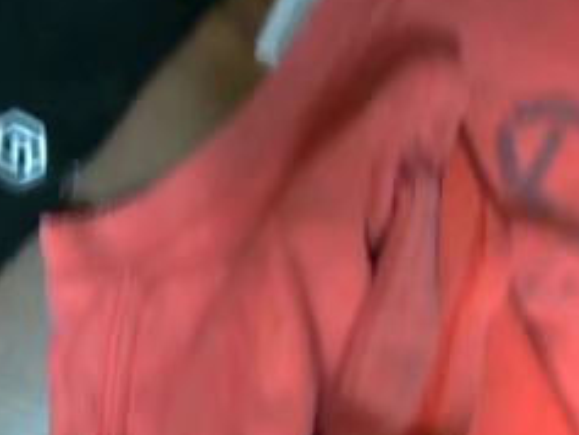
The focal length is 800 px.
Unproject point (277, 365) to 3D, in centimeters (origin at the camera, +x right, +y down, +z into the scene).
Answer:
(-0.3, 4.4, 23.7)

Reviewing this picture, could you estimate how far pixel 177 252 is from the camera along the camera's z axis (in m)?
0.24

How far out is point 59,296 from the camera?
0.24 meters

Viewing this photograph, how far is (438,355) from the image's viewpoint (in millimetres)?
241

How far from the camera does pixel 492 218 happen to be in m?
0.24

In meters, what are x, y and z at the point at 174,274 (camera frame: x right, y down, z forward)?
(-0.033, 0.017, 0.240)

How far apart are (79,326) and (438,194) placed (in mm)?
114

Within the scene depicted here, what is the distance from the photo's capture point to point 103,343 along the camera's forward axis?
24.0 centimetres

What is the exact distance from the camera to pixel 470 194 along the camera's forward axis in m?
0.24

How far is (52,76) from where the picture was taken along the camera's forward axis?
23.1cm

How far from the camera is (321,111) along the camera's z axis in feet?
0.79

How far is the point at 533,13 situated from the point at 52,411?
0.620 ft

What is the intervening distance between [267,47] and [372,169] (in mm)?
48

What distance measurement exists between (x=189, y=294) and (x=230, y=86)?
63mm

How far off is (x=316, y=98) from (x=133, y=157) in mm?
57

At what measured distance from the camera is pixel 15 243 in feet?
0.76

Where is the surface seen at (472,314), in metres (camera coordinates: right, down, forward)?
(0.057, 0.030, 0.243)

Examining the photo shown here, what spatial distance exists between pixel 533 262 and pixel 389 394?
61 millimetres
